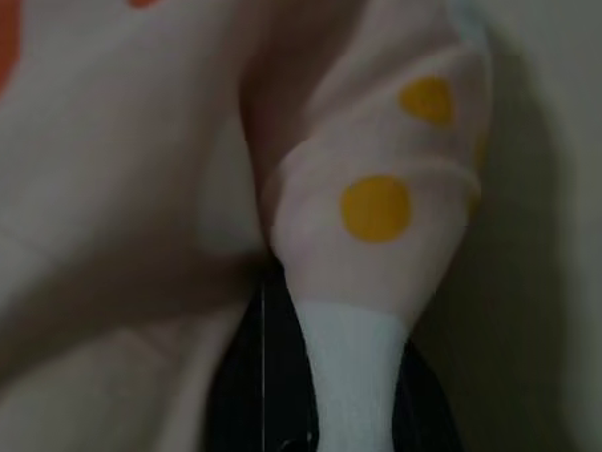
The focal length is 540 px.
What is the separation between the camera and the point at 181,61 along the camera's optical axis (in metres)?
0.084

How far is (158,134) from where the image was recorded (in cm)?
8.0

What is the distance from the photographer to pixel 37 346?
0.071 meters

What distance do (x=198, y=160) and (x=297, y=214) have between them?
0.059 feet

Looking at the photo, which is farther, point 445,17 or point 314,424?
point 445,17

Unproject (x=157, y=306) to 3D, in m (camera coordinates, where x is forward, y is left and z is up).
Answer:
(0.083, 0.022, -0.012)

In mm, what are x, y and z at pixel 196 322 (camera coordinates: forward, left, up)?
(82, 16, -15)

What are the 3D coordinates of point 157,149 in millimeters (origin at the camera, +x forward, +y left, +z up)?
(80, 22, 12)

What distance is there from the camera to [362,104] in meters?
0.098

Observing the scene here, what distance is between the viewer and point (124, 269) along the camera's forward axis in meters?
0.078

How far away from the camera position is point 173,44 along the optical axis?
0.276 ft

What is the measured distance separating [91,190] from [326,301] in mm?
37

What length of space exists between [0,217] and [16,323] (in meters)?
0.015

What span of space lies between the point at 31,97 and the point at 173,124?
0.90 inches

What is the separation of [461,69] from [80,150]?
71 millimetres

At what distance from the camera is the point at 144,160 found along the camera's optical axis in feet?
0.258

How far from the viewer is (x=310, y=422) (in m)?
0.068

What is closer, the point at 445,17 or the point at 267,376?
the point at 267,376

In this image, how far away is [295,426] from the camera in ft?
0.223

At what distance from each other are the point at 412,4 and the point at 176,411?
88 mm
